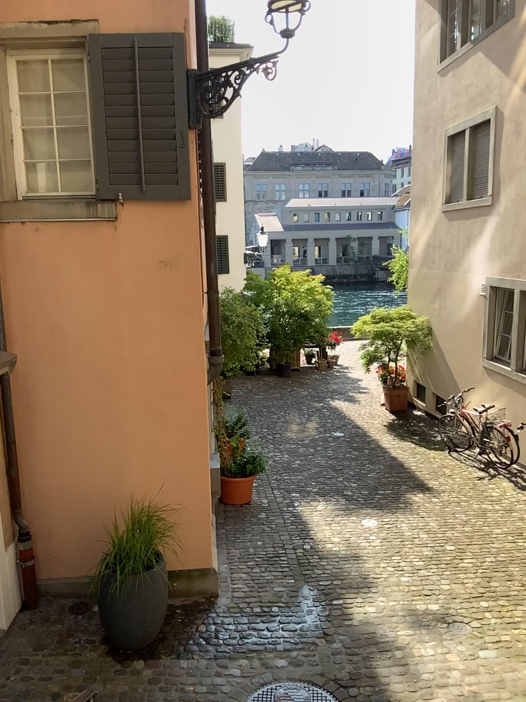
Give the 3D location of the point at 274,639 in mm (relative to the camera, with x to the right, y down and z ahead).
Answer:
(80, 2335, 4703)

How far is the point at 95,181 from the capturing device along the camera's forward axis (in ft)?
15.4

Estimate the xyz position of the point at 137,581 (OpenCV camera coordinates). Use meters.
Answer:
(-0.95, 1.74, 4.37)

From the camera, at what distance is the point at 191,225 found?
474cm

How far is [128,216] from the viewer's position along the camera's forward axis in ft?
15.6

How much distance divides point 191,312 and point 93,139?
1.57m

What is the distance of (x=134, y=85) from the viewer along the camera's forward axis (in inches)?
179

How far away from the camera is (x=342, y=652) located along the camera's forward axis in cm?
449

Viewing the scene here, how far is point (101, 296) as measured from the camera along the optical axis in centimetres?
486

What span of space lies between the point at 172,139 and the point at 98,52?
2.80ft

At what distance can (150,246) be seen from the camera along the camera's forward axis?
4801mm

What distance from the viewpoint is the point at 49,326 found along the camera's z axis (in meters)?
4.89

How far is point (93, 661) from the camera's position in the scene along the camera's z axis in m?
4.48

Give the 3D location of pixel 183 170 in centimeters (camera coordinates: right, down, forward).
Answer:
(-64, -142, 464)

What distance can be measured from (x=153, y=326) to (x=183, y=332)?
0.85 feet
